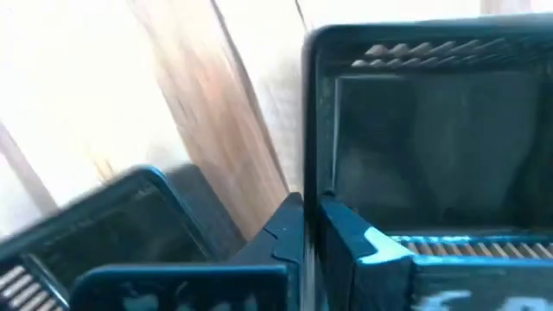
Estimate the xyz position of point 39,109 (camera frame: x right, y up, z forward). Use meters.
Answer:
(-0.128, 0.025, 0.146)

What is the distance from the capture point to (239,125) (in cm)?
14.3

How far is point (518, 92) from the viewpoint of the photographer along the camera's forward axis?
5.07 inches

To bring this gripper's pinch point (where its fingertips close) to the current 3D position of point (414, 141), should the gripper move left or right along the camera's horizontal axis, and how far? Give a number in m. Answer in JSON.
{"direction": "right", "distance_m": 0.054}

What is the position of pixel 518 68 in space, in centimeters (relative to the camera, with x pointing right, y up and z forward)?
(10.7, 4.0, 12.6)

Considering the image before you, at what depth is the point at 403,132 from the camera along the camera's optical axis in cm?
13.5

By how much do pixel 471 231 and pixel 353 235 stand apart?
0.12 metres

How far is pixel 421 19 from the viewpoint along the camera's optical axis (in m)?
0.12

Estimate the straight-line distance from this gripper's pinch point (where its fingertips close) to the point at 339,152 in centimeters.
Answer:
4.0

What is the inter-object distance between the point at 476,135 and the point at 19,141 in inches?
9.43

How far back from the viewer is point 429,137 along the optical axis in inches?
5.35

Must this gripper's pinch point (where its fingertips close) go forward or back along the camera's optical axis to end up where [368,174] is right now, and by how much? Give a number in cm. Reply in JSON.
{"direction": "forward", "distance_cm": 3.2}

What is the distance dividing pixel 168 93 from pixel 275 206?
8.2 cm

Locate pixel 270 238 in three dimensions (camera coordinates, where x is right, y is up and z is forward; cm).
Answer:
(-0.3, -2.0, 6.8)

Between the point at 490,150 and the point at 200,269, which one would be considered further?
the point at 490,150

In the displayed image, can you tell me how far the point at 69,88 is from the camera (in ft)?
0.46

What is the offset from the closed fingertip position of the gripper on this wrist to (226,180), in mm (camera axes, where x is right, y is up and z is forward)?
(-40, 6, 44)

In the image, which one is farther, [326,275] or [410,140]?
[410,140]

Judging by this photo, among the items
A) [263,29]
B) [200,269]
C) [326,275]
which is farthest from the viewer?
[263,29]

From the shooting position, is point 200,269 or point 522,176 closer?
point 200,269

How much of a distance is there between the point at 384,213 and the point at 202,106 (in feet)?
0.36

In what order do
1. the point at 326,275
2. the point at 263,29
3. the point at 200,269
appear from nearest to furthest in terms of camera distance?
the point at 200,269
the point at 326,275
the point at 263,29

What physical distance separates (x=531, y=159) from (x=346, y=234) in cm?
12.7

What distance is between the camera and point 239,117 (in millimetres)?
141

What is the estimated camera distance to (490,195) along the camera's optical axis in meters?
0.14

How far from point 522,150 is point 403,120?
0.06m

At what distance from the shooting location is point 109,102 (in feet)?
0.47
